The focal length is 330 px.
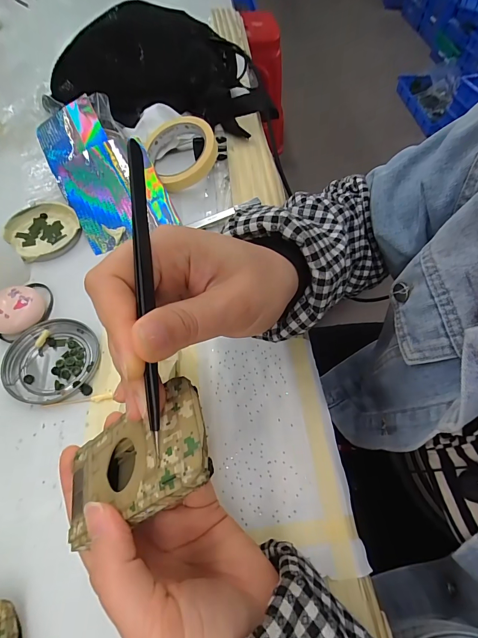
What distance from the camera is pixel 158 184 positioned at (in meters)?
0.40

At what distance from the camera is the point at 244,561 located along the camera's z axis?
0.17 metres

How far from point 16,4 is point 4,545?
1036 mm

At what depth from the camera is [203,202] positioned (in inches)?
16.21

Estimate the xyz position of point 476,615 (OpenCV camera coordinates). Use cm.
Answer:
(16.9, 21.1, 22.3)

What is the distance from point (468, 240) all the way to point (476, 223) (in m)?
0.01

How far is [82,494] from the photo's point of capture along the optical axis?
166 mm

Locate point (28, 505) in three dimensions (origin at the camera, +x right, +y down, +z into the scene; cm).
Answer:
(-15.3, 13.6, 23.3)

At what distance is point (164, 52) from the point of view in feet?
1.56

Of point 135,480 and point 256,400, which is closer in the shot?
point 135,480

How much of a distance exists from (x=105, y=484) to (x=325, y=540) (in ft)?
0.53

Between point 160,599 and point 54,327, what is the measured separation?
0.840ft

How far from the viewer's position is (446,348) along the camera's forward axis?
23.0 cm

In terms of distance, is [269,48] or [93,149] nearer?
[93,149]

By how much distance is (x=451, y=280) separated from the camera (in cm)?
22.6

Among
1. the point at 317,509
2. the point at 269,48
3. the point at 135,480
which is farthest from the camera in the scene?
the point at 269,48

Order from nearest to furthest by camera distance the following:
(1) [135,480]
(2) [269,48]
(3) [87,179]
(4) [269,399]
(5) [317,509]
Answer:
(1) [135,480] < (5) [317,509] < (4) [269,399] < (3) [87,179] < (2) [269,48]

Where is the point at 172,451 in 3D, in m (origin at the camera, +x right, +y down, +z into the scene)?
(-0.028, 0.057, 0.139)

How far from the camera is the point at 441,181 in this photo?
0.803 ft

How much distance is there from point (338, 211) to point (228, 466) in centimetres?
23.1

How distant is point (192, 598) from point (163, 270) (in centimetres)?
14.2

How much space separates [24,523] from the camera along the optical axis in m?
0.23

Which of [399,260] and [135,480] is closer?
[135,480]
